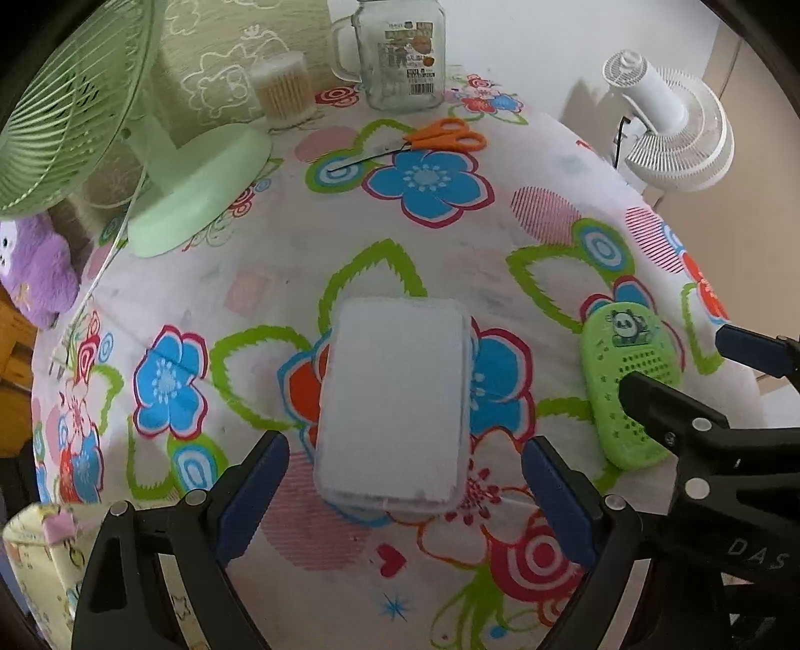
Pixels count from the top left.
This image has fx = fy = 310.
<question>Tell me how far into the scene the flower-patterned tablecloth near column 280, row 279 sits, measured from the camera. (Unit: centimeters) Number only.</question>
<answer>16.9</answer>
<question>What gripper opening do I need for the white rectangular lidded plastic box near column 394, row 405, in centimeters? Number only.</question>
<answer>5.7</answer>
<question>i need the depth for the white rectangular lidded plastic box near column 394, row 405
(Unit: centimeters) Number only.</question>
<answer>11.2</answer>
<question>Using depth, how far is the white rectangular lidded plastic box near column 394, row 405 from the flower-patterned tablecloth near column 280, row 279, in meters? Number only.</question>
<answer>0.109</answer>
